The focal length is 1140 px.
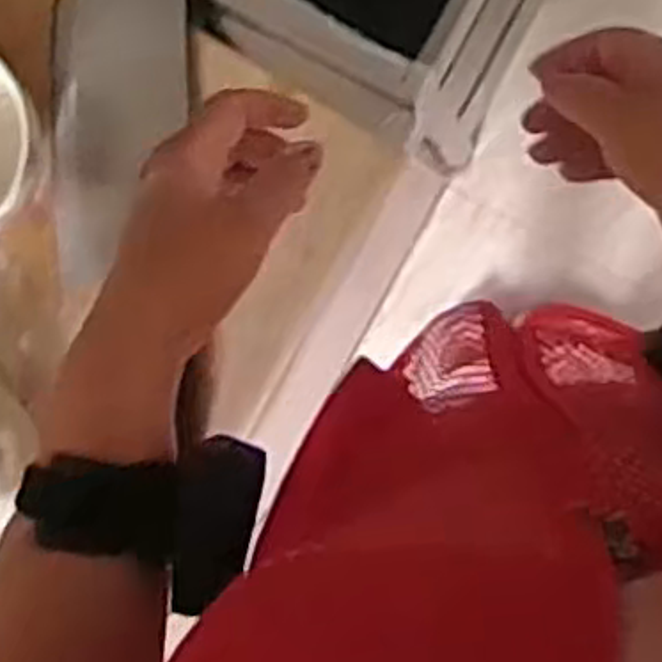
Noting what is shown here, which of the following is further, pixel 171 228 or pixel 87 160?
pixel 87 160

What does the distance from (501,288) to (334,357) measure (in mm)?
253

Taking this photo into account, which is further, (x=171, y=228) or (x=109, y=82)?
(x=109, y=82)

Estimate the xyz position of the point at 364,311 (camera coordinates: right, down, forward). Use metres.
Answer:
(0.040, -0.024, 1.360)

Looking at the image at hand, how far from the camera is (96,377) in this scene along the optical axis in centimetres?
48.7

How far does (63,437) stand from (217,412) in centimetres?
20.2

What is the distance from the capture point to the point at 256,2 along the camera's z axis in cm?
67.8

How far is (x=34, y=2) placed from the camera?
0.681 m

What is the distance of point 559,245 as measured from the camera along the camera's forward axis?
4.650ft

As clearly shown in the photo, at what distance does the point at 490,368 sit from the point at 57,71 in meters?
0.318

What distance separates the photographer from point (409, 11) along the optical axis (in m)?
0.802

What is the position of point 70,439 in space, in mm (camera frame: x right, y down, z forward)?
(-108, 44, 483)

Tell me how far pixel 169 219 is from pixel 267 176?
48 mm

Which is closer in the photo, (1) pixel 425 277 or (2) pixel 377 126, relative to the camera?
(2) pixel 377 126

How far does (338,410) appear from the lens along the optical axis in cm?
52.4

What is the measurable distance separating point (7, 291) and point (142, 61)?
0.534 ft

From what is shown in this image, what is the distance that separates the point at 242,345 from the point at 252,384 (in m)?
0.023

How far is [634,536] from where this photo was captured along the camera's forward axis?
390 millimetres

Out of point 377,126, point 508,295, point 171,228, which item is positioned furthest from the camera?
point 508,295

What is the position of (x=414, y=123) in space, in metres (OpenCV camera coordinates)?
(0.050, -0.123, 0.670)

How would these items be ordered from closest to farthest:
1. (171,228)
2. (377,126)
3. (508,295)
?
(171,228), (377,126), (508,295)

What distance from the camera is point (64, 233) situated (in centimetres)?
69.5

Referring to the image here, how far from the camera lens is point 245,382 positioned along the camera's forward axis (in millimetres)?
676
